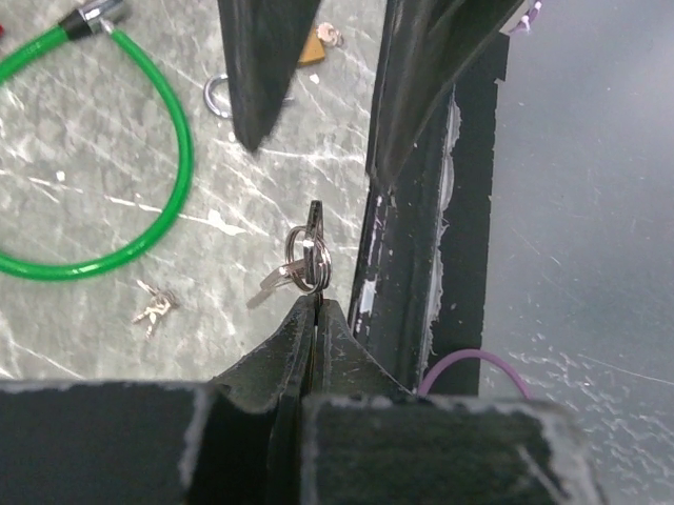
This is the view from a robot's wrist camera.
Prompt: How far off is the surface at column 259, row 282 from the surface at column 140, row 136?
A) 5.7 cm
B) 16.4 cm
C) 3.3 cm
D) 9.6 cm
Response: B)

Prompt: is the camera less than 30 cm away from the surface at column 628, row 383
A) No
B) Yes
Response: A)

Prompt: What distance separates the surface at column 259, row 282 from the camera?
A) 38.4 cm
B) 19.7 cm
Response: A)

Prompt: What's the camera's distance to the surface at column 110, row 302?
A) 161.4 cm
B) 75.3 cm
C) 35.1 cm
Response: C)

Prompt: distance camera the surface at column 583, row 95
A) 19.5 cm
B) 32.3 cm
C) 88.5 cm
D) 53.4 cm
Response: D)

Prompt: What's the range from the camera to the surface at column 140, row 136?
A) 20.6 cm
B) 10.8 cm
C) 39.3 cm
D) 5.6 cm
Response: C)

